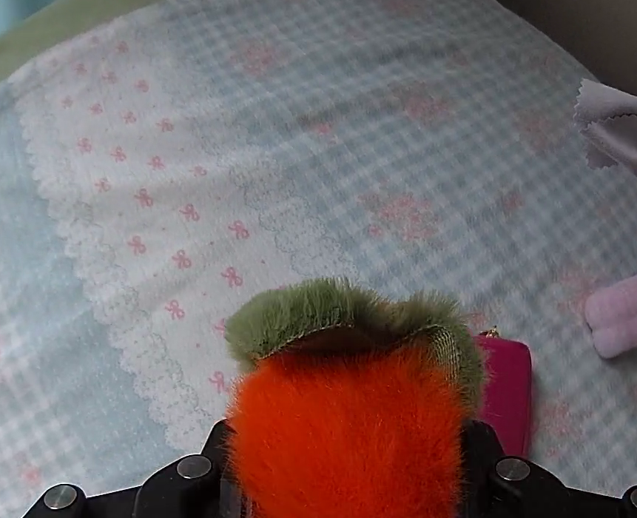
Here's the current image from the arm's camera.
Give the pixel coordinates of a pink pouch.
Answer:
(x=504, y=400)
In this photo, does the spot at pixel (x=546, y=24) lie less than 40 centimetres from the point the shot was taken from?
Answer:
No
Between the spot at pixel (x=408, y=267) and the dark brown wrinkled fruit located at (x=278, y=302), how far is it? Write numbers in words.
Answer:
No dark brown wrinkled fruit in view
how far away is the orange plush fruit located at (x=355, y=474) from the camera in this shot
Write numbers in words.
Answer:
Eight centimetres
